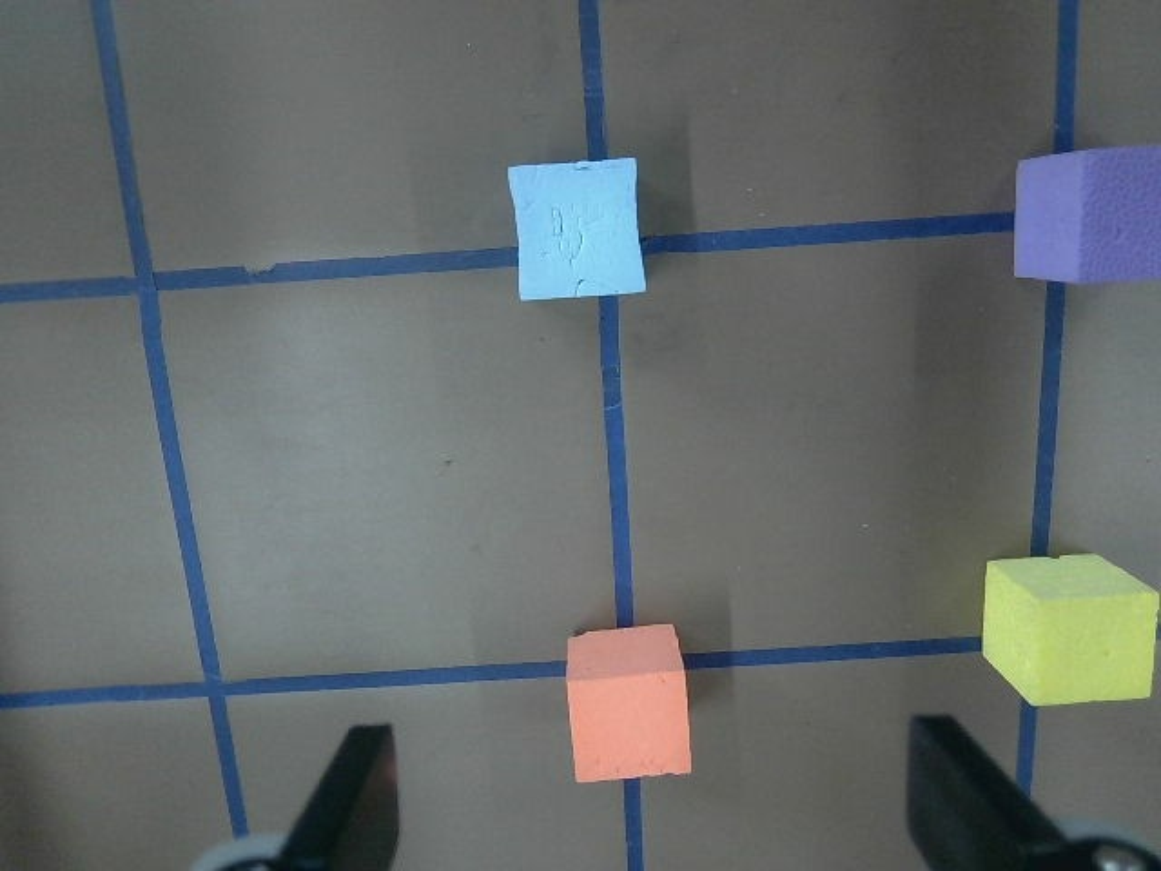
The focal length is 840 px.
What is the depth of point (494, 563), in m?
0.481
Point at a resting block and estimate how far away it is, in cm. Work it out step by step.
Pixel: (1071, 621)
Endpoints: (1071, 556), (1071, 703)
Apparent size = 703 - 556 = 147 px
Actual size ≈ 8.1 cm
Depth = focal length · actual size / apparent size = 840 · 8.1 / 147 = 46.3 cm
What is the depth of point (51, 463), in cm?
47.1
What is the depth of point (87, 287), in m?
0.450
